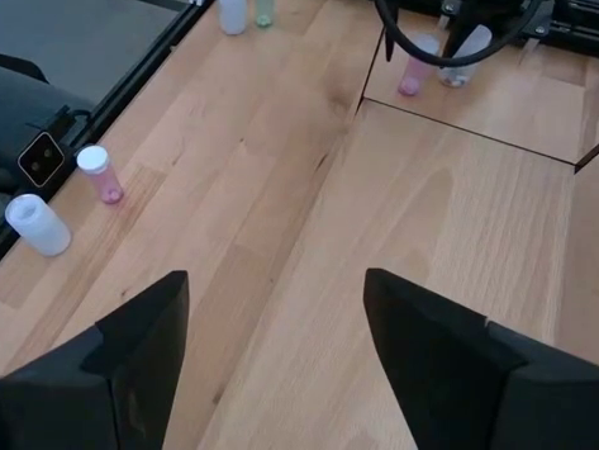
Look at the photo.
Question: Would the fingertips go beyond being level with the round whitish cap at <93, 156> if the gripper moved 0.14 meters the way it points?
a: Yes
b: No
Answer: b

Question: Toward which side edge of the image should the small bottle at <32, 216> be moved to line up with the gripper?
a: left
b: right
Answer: b

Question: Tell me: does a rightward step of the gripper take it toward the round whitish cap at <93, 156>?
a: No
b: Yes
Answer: a

